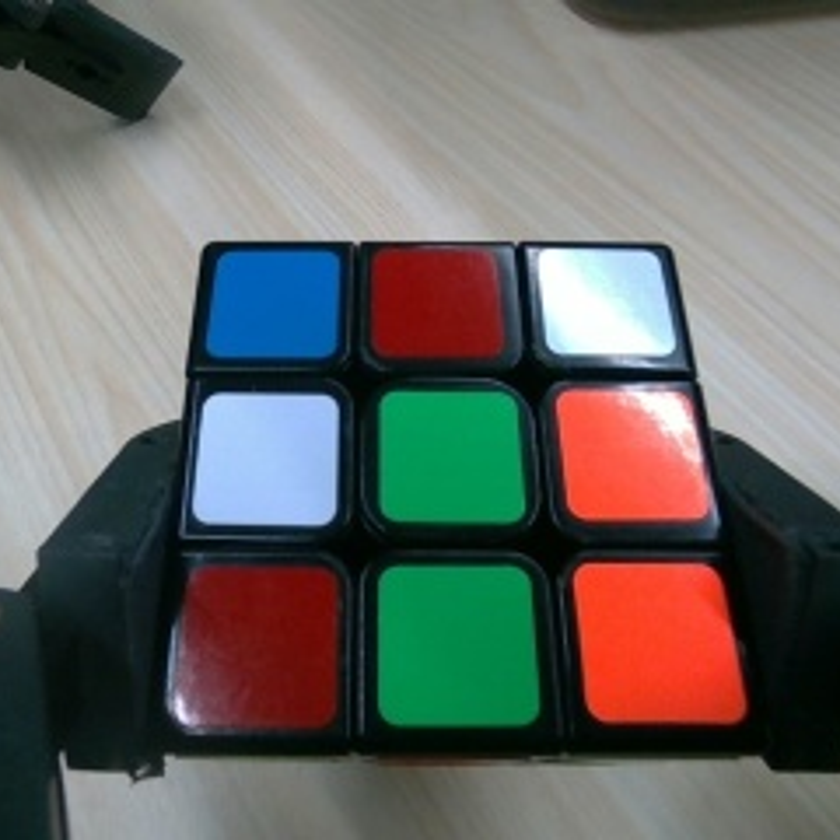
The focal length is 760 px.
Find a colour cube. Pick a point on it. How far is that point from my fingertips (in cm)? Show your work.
Where the fingertips would meet: pixel (422, 463), depth ≈ 11.2 cm
Colour cube: pixel (453, 575), depth ≈ 6.8 cm
Ahead = object depth − fingertip depth = 6.8 − 11.2 = -4.4 cm
Right of the fingertips ≈ -0.1 cm
Down from the fingertips ≈ 0.7 cm
Total distance = √(ahead² + right² + down²) = √((-4.4)² + (-0.1)² + 0.7²) = 4.5 cm
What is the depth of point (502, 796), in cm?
14.7
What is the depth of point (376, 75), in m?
0.253
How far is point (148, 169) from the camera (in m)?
0.231
